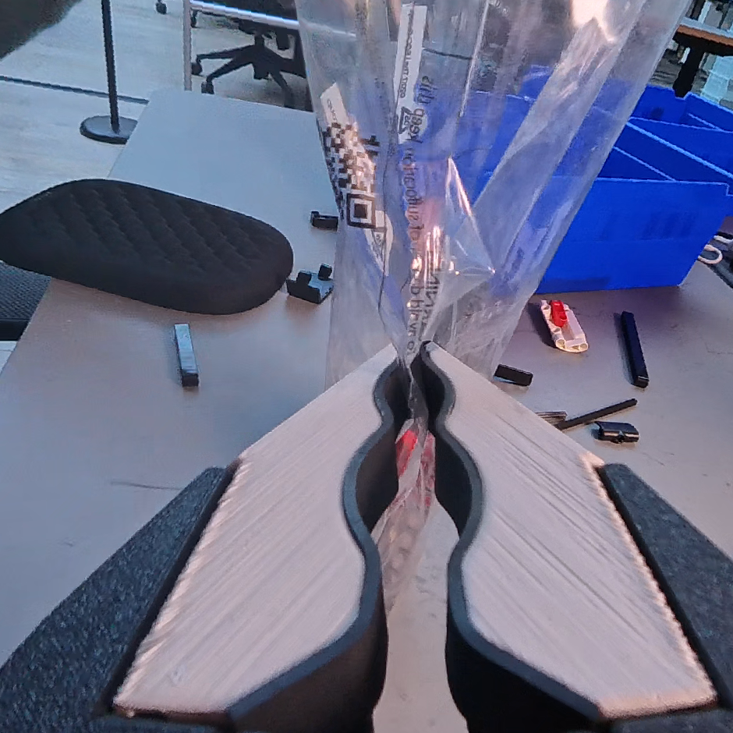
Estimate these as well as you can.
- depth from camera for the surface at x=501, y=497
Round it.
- Looks like 3 in.
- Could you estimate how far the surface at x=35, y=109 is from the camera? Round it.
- It's 106 in away.
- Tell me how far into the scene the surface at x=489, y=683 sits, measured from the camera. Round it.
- Somewhere near 3 in.
